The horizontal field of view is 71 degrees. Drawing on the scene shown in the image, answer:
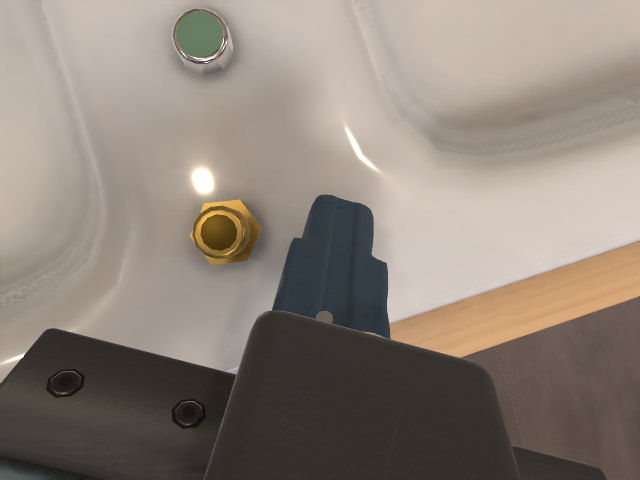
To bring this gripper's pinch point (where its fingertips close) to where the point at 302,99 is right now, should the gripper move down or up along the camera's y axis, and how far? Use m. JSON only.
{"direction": "up", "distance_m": 0.060}

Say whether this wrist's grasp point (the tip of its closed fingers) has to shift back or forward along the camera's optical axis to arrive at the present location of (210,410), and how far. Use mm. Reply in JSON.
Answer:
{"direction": "back", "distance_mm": 92}

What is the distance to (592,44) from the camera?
0.31 meters

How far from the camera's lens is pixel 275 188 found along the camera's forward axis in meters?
0.20

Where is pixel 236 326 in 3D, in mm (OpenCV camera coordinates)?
(-38, 39, 204)

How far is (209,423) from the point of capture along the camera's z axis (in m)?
0.07

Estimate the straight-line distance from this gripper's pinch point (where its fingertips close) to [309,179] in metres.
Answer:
0.05

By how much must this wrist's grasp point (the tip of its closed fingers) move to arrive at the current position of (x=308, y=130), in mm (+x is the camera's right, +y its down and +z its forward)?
(-10, -47, 46)

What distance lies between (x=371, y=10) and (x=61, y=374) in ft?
0.92

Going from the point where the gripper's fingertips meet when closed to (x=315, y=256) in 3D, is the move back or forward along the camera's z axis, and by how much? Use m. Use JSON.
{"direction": "back", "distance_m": 0.039}

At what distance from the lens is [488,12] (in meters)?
0.30

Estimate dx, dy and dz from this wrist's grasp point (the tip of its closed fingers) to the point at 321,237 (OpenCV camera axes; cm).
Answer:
(-0.5, 0.2, -3.1)

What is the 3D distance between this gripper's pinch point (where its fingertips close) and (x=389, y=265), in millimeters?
58

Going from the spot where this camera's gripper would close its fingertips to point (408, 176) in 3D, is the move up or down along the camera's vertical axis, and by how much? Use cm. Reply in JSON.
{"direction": "up", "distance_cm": 2.6}

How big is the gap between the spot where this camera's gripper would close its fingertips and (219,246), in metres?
0.05

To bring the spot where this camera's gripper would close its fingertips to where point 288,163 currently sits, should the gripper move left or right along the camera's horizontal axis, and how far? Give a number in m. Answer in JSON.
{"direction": "left", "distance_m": 0.019}

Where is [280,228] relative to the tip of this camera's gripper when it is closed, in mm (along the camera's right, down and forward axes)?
(-23, -2, 46)

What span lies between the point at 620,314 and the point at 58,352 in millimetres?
1423

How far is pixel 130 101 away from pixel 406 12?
7.56 inches

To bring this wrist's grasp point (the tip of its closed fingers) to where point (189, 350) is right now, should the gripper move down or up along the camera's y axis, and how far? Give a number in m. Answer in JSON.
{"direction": "down", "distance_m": 0.052}
